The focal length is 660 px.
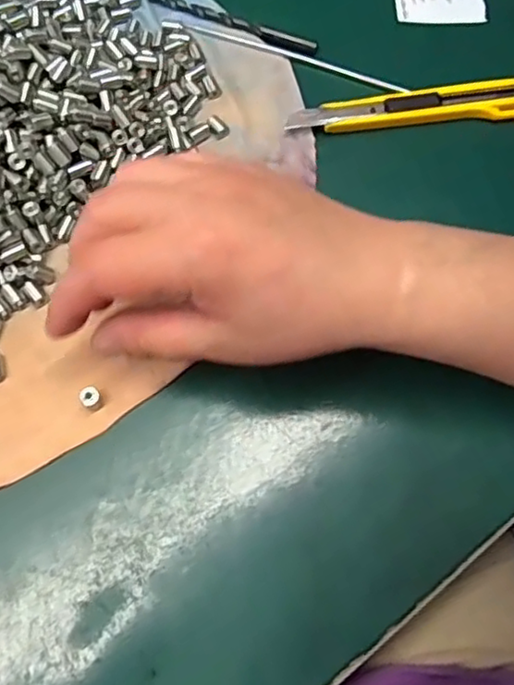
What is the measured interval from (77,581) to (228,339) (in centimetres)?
11.2

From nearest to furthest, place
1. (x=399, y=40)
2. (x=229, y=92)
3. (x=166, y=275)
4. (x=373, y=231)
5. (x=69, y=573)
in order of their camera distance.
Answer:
(x=166, y=275), (x=373, y=231), (x=69, y=573), (x=229, y=92), (x=399, y=40)

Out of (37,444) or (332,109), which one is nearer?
(37,444)

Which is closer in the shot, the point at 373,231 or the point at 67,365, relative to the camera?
the point at 373,231

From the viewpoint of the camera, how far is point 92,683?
0.258 meters

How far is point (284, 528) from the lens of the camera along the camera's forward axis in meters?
0.280

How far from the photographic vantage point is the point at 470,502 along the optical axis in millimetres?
279

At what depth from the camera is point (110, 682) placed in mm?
259

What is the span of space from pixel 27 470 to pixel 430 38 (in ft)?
1.182

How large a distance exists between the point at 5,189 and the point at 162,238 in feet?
0.380

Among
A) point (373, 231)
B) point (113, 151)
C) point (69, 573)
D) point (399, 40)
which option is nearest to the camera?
point (373, 231)

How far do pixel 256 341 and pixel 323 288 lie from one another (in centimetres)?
3.2

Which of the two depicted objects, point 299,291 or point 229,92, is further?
point 229,92

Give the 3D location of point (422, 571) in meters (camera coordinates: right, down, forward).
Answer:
(0.065, 0.087, 0.278)

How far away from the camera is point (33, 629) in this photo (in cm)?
26.4

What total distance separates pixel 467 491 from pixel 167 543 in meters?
0.121

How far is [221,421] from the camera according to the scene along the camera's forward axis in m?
0.291

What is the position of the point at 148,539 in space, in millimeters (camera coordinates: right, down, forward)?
(-43, 75, 276)

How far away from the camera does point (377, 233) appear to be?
0.800 ft

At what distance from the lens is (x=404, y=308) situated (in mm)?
239

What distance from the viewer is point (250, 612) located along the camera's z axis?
26.9 centimetres

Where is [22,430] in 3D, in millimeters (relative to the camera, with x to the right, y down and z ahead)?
(-98, 35, 283)

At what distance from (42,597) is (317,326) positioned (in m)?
0.148
